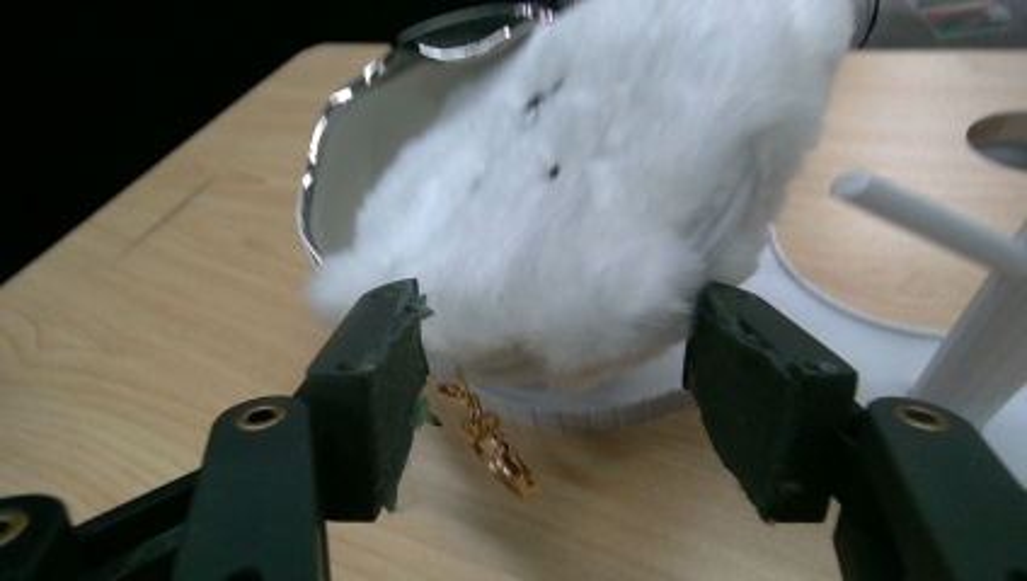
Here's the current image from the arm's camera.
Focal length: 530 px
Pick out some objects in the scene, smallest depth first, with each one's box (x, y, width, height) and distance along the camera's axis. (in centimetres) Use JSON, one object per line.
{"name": "white plastic stand", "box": [833, 172, 194, 256], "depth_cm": 13.9}
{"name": "silver-rimmed white bowl", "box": [296, 2, 394, 429], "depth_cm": 19.5}

